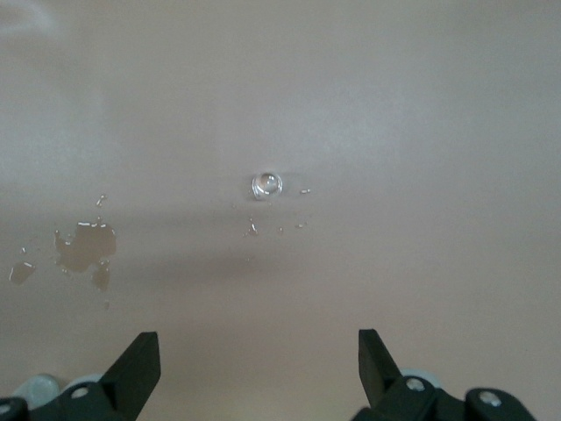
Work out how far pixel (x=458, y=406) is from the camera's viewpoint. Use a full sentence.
Pixel (x=458, y=406) appears at a camera distance of 10.0 centimetres.

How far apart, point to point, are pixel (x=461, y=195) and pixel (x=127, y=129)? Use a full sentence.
The 3D distance between pixel (x=461, y=195) and pixel (x=127, y=129) comes to 63.5 centimetres.

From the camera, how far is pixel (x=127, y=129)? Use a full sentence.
From the lens, pixel (x=127, y=129) is about 61.9 centimetres away.

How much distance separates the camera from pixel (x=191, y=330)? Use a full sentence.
Looking through the camera, pixel (x=191, y=330) is about 67.2 centimetres away.

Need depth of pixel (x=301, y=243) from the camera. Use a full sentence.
The z-distance from the camera to pixel (x=301, y=243) is 65.0 centimetres.

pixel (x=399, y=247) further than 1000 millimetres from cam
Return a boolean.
False

